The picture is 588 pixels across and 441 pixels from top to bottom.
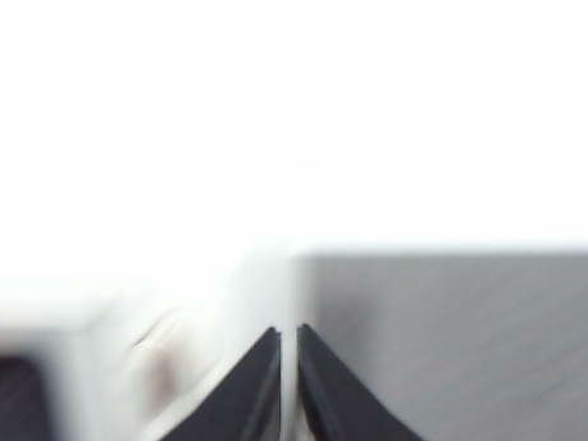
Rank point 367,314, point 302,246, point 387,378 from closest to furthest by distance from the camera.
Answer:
point 387,378
point 367,314
point 302,246

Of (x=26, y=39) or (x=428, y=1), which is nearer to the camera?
(x=428, y=1)

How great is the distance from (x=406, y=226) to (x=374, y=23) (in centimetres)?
25.4

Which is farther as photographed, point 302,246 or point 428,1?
point 302,246

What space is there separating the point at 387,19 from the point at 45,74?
1.408ft

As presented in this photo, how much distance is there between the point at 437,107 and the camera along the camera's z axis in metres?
0.681

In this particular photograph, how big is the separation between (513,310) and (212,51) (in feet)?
1.455

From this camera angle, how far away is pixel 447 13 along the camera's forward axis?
2.106 feet

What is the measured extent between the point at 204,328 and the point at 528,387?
310 millimetres

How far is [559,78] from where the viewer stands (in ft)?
2.144

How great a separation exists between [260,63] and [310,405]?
63.4 centimetres

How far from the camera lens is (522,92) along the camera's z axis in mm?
664

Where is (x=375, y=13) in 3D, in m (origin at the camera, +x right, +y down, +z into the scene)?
(0.093, -0.235, 0.651)

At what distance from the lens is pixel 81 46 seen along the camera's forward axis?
0.706 meters

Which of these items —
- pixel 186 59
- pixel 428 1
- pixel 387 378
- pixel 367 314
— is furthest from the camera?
pixel 186 59

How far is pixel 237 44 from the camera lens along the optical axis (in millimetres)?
681

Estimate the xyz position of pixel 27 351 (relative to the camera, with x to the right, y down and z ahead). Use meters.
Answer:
(-0.144, 0.071, 0.315)

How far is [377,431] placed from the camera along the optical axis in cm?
8.1

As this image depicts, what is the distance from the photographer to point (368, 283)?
2.128 feet

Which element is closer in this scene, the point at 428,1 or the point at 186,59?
the point at 428,1

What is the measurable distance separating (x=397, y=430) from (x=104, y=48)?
71.2 cm

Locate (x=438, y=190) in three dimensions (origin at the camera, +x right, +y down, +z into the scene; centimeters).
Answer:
(18.0, -3.8, 72.0)

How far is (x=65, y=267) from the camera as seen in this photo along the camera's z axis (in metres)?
0.289
